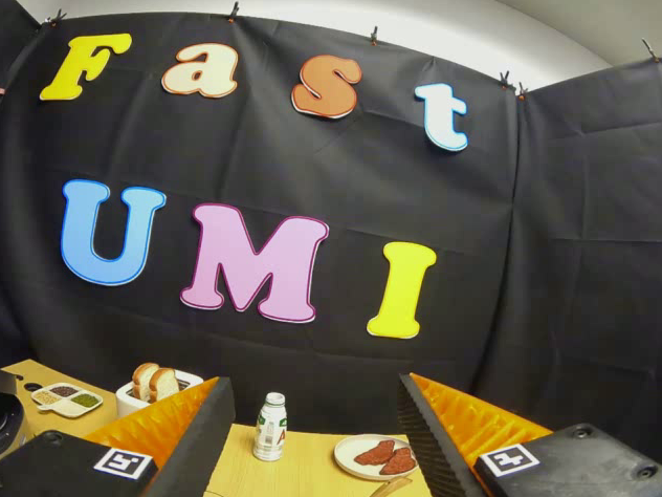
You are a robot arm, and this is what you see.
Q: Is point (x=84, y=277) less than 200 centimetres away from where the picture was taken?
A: Yes.
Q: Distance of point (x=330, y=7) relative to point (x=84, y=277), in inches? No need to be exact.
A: Approx. 56 inches.
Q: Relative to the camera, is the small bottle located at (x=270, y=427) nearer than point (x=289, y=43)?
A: Yes.
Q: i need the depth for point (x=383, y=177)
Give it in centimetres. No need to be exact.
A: Approx. 100 centimetres.
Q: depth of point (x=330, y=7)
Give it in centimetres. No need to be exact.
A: Approx. 105 centimetres.
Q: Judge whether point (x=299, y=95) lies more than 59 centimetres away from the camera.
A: Yes.
